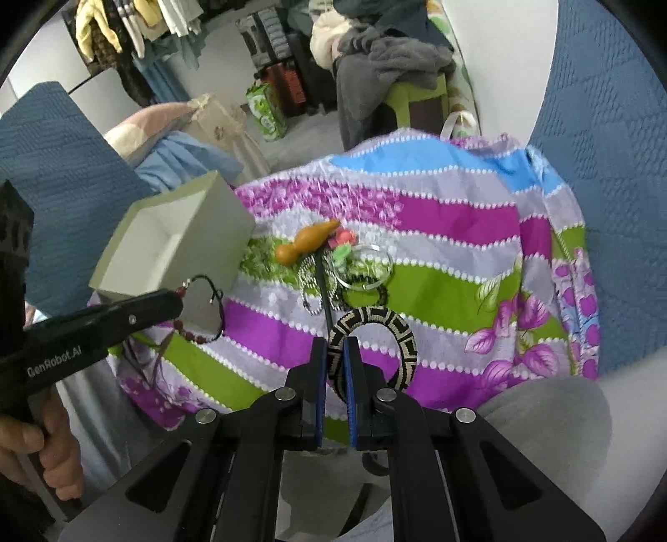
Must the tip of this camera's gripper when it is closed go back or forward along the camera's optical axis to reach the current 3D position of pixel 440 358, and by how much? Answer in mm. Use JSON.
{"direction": "forward", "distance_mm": 92}

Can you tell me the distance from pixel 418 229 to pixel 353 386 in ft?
0.840

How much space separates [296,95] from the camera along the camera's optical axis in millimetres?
1361

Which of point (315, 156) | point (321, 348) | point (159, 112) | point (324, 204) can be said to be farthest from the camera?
point (315, 156)

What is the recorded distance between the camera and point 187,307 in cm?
15.7

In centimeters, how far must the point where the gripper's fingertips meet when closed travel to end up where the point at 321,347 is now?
2.1

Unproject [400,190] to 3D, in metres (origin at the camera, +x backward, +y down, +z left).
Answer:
(-0.327, -0.119, -0.094)

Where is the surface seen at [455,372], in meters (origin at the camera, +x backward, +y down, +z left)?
(-0.209, 0.089, -0.116)

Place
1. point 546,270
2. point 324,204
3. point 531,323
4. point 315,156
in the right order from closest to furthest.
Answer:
point 531,323
point 546,270
point 324,204
point 315,156

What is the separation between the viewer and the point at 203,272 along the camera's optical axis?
27.0 centimetres

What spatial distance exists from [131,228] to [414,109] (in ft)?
2.455

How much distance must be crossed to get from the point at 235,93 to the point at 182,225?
2.248 m

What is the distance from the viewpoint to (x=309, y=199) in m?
0.349

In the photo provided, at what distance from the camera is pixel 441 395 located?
0.659 feet

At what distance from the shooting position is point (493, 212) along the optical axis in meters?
0.274

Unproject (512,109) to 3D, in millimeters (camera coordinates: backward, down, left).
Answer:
(-388, -395, -426)

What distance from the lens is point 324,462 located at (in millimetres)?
518

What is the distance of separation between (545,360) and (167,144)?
0.816m

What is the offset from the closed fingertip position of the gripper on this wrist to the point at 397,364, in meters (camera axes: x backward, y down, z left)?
(-0.092, 0.044, -0.059)

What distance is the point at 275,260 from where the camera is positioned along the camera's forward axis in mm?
305

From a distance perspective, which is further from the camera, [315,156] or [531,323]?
[315,156]

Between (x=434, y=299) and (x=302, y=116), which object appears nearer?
(x=434, y=299)

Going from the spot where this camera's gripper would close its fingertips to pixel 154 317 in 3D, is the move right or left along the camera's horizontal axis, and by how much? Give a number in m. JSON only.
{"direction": "left", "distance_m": 0.108}

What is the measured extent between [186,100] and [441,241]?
2716 mm

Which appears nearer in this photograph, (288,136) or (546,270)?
(546,270)

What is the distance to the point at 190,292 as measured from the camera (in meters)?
0.161

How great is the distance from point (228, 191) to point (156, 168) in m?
0.351
